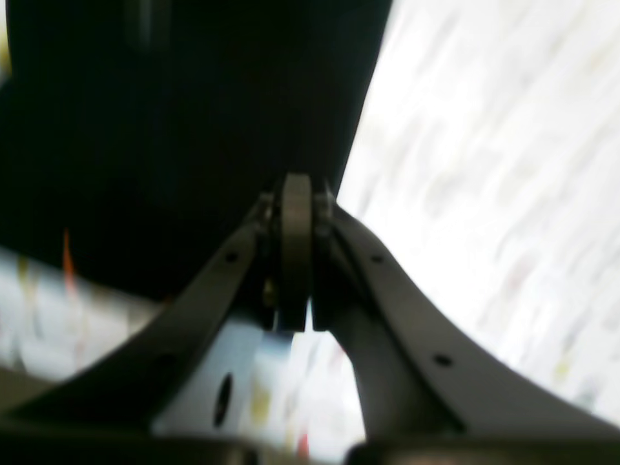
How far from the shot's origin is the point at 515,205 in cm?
20.4

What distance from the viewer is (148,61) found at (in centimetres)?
19.1

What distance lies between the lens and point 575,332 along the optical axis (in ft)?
0.70

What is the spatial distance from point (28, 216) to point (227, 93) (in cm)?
14.4

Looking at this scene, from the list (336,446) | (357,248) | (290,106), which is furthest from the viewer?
(336,446)

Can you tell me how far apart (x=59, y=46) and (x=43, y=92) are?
28mm

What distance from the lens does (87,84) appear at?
19.6 centimetres

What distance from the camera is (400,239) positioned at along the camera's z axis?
212mm

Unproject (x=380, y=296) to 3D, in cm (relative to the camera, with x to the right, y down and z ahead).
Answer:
(1.4, 1.3, 7.1)

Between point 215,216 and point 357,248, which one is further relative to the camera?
point 215,216

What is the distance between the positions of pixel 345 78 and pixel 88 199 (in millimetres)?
163

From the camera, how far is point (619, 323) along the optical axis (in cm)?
21.0

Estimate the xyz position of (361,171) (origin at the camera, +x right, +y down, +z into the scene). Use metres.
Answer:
(0.030, -0.036, 0.208)

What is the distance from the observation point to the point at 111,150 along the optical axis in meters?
0.20

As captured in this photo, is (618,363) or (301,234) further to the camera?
(618,363)

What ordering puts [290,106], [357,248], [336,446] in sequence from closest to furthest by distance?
[357,248] → [290,106] → [336,446]

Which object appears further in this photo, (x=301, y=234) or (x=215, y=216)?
(x=215, y=216)

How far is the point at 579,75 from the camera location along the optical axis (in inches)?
7.48

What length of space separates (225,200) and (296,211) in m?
0.11

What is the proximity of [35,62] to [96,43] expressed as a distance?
0.04 metres

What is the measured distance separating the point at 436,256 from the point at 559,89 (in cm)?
11.0

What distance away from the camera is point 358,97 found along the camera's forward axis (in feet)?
0.64

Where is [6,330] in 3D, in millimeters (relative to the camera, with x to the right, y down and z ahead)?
(-208, 67, 236)
